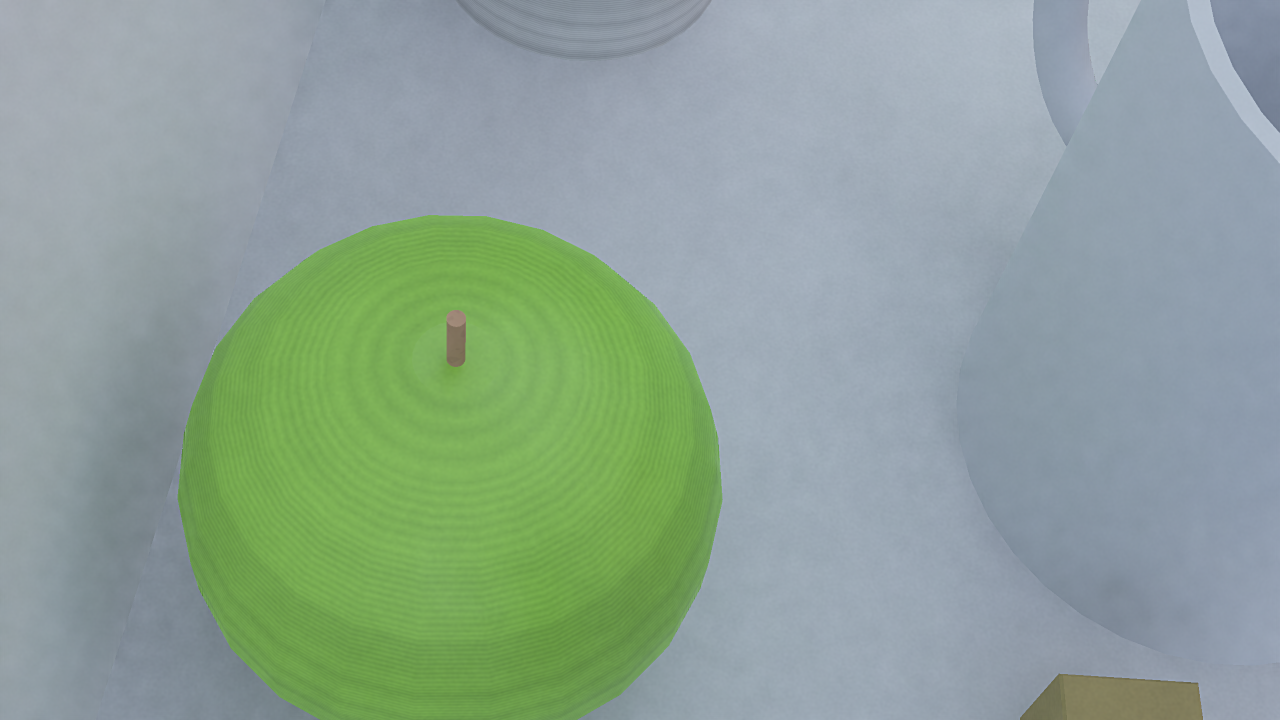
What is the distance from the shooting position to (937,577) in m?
0.300

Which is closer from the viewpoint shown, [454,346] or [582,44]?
[454,346]

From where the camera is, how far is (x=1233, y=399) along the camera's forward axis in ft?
0.777

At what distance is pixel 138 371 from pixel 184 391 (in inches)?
1.19

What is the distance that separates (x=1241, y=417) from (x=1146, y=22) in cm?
5.5

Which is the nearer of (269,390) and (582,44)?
(269,390)

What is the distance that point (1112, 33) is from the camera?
36.8 centimetres

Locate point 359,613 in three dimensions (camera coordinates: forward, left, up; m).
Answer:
(0.224, 0.036, -0.033)

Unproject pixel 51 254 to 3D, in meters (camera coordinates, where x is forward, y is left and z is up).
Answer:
(0.216, 0.073, 0.013)

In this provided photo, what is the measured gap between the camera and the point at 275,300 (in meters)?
0.243

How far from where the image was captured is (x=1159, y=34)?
0.745ft

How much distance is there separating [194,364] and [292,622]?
82 millimetres

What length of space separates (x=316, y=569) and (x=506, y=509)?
0.026m

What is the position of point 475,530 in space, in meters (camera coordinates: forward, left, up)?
(0.222, 0.021, -0.022)

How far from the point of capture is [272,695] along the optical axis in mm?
279

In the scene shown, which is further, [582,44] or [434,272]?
[582,44]

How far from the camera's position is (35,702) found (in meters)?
0.241

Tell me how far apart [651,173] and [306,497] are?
134 mm

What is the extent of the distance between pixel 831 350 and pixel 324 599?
0.127 metres

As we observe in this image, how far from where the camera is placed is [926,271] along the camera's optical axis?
33.2cm

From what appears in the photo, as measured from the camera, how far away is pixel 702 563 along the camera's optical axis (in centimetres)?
24.9
